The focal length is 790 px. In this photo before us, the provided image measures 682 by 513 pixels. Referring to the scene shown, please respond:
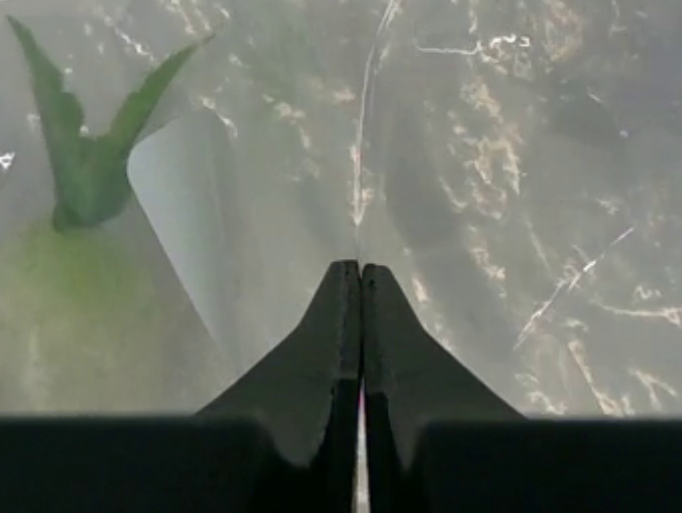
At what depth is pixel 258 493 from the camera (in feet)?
0.128

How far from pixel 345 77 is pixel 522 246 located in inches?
2.71

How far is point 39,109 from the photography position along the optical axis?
0.886ft

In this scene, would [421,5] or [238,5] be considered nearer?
[421,5]

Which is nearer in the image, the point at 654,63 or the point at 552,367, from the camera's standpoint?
the point at 654,63

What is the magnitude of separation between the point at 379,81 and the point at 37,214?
0.442ft

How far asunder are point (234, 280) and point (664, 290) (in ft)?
0.419

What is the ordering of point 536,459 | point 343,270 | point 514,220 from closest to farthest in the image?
point 536,459
point 343,270
point 514,220

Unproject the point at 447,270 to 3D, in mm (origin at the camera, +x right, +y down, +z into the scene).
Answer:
(31, 4, 226)

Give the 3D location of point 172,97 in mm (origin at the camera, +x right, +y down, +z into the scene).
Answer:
(-53, -51, 248)

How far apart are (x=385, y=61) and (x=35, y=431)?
192 mm

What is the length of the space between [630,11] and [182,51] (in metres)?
0.133

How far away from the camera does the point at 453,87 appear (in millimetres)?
211

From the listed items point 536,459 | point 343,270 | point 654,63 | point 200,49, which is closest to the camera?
point 536,459

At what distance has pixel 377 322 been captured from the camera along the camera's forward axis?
0.113 metres

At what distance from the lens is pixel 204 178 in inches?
9.79

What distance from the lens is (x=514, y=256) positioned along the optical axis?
217mm

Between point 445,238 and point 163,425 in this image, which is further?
point 445,238

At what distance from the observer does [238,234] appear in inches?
9.80

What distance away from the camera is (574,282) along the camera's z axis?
0.695 feet

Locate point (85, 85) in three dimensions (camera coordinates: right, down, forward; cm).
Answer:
(-8.5, -5.7, 26.0)

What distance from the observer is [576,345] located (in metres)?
0.216

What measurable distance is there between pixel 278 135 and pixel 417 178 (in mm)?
45
